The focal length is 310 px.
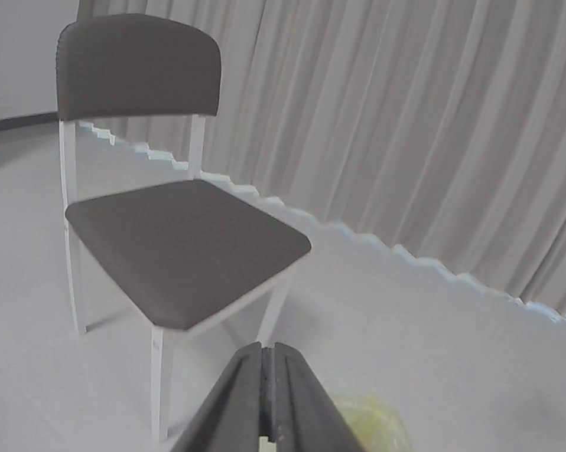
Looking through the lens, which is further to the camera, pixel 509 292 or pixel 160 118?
pixel 160 118

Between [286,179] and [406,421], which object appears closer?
[406,421]

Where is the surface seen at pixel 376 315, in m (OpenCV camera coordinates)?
(0.366, 0.355, 1.175)

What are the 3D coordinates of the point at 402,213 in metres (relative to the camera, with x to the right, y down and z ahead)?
(0.621, -0.058, 1.550)

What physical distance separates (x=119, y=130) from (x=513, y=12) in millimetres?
2502

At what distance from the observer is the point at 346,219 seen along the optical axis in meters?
1.725

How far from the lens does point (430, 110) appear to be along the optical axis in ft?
4.436

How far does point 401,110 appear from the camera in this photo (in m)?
1.391

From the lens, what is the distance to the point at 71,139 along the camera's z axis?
487mm

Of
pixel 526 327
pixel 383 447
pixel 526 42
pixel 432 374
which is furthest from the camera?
pixel 526 327

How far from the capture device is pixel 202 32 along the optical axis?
595mm

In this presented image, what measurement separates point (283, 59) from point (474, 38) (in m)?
0.972

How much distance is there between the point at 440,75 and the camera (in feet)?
4.195

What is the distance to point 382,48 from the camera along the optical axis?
1.298m

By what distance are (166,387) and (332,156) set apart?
53.91 inches

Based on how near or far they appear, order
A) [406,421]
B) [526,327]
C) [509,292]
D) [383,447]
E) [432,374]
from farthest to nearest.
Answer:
[509,292]
[526,327]
[432,374]
[406,421]
[383,447]

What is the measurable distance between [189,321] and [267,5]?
167.2 cm

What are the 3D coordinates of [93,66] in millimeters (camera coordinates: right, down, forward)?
(-328, -271, 424)

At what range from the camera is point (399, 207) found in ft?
5.090

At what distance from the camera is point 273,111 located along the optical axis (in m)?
1.603

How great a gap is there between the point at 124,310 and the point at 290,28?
5.002 ft

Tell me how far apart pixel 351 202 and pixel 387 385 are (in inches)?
39.75

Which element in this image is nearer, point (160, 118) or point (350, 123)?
point (350, 123)
